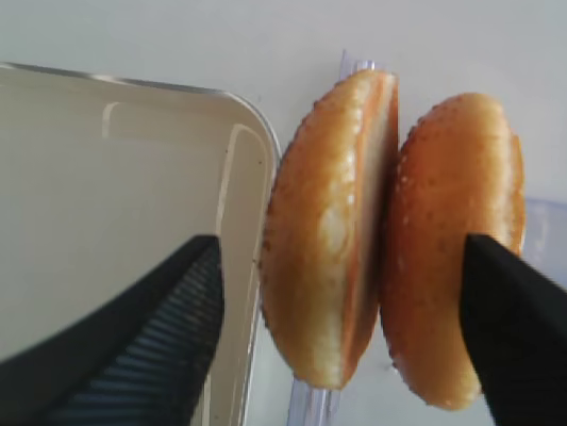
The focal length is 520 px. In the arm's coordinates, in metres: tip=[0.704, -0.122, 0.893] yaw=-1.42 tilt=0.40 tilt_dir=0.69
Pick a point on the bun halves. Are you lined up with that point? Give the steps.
Bun halves: at (394, 242)
Going straight down, the gripper lands at: (343, 266)
Gap right in the image: about 0.010 m
Gap up in the image: about 0.004 m
Image right, in the arm's axes = (cos(yaw), sin(yaw)) = (cos(-1.42), sin(-1.42)) = (0.150, -0.989)
Image up, in the arm's axes = (-sin(yaw), cos(yaw)) = (0.989, 0.150)
Move = gap right * image right + gap up * image up = 0.010 * (0.150, -0.989) + 0.004 * (0.989, 0.150) = (0.005, -0.009) m
New position = tip + move = (0.704, -0.122) + (0.005, -0.009) = (0.709, -0.131) m
Distance to move = sqrt(0.005^2 + (-0.009)^2) = 0.010 m
Lined up (within 0.02 m)? 0.010 < 0.02, so yes
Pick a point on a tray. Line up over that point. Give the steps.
Tray: at (117, 201)
Going straight down, the gripper lands at: (343, 266)
Gap right in the image: about -0.125 m
Gap up in the image: about 0.004 m
Image right, in the arm's axes = (cos(yaw), sin(yaw)) = (cos(-1.42), sin(-1.42)) = (0.150, -0.989)
Image up, in the arm's axes = (-sin(yaw), cos(yaw)) = (0.989, 0.150)
Move = gap right * image right + gap up * image up = -0.125 * (0.150, -0.989) + 0.004 * (0.989, 0.150) = (-0.015, 0.124) m
New position = tip + move = (0.704, -0.122) + (-0.015, 0.124) = (0.689, 0.002) m
Distance to move = sqrt((-0.015)^2 + 0.124^2) = 0.125 m
Lined up to begin with (within 0.02 m)? 0.125 >= 0.02, so no
